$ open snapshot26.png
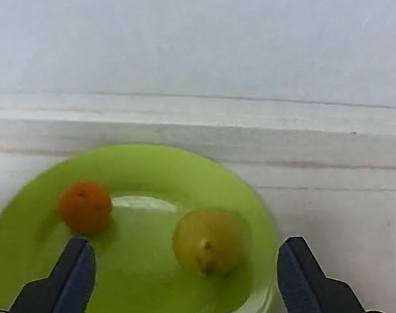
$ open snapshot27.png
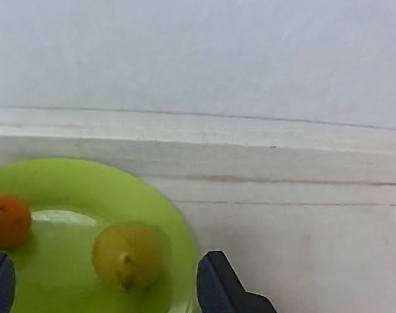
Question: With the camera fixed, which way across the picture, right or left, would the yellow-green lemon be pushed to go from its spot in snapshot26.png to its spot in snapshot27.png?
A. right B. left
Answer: B. left

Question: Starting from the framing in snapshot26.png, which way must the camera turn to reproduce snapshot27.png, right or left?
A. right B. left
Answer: A. right

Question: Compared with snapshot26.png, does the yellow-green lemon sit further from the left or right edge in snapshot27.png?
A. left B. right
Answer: B. right

